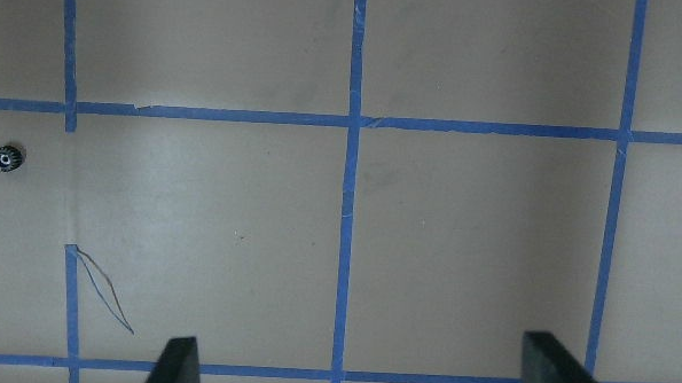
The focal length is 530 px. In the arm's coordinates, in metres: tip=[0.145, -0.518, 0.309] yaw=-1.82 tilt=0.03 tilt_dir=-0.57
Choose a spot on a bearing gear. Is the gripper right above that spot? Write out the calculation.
Bearing gear: pixel (8, 159)
Where the gripper would land: (329, 189)
Error right in the image ≈ -0.278 m
Error up in the image ≈ 0.034 m
Image right, in the arm's axes = (cos(yaw), sin(yaw)) = (cos(-1.82), sin(-1.82)) = (-0.247, -0.969)
Image up, in the arm's axes = (-sin(yaw), cos(yaw)) = (0.969, -0.247)
Move = error right × image right + error up × image up = -0.278 × (-0.247, -0.969) + 0.034 × (0.969, -0.247) = (0.102, 0.261) m
Target = tip + move = (0.145, -0.518) + (0.102, 0.261) = (0.247, -0.257) m
Length of the move = √(0.102² + 0.261²) = 0.280 m
Lined up (within 0.02 m)? 0.280 ≥ 0.02, so no
